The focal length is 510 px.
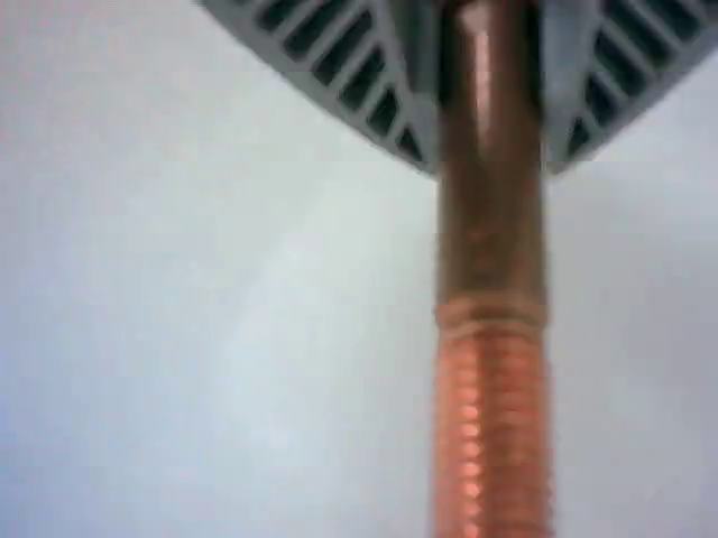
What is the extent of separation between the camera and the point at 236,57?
0.403 feet

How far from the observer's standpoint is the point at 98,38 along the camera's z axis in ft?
0.399

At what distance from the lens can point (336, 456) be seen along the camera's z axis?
0.204 m

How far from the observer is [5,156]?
0.457 ft

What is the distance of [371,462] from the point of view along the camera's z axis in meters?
0.203

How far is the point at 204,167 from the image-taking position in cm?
13.9

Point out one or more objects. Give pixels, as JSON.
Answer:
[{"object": "white paper", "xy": [203, 336]}, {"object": "bolt", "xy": [490, 336]}]

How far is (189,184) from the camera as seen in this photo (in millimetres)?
143
